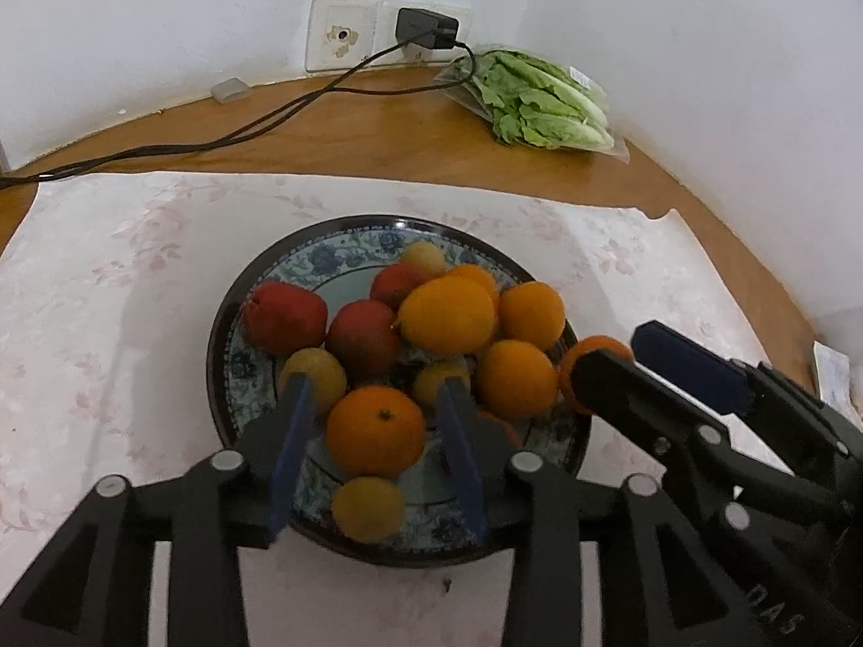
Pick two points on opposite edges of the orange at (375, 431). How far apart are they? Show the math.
Physical size ≈ 3.4 cm
Edge pixels: (326, 428), (424, 434)
Size in the image = √((424 - 326)² + (434 - 428)²) = 98 px
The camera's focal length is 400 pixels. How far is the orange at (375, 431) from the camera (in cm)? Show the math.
Distance = focal length × physical size / size in the image = 400 × 3.4 / 98 = 13.9 cm
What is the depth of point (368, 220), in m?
0.22
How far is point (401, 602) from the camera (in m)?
0.11
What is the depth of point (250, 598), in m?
0.10
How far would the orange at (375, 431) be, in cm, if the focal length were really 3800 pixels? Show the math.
Distance = focal length × physical size / size in the image = 3800 × 3.4 / 98 = 131.8 cm
